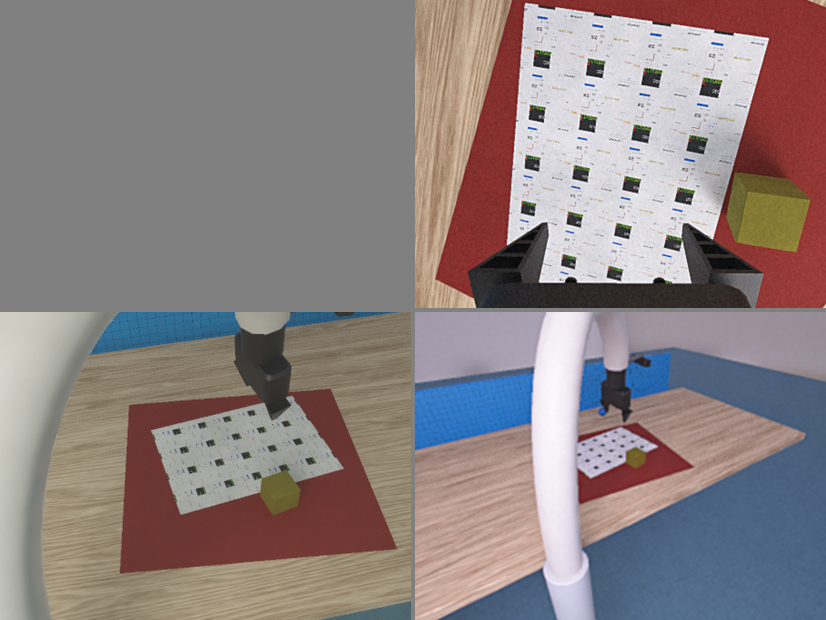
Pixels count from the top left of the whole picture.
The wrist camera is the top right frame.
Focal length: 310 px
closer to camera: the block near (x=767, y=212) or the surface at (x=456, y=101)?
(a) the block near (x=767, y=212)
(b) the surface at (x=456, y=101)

(a) the block near (x=767, y=212)

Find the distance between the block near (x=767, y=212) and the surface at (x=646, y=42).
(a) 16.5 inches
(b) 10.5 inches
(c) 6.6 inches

(c) 6.6 inches

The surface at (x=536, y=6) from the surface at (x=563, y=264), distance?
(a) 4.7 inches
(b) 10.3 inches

(b) 10.3 inches

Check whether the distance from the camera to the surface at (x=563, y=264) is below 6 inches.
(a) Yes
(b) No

(b) No

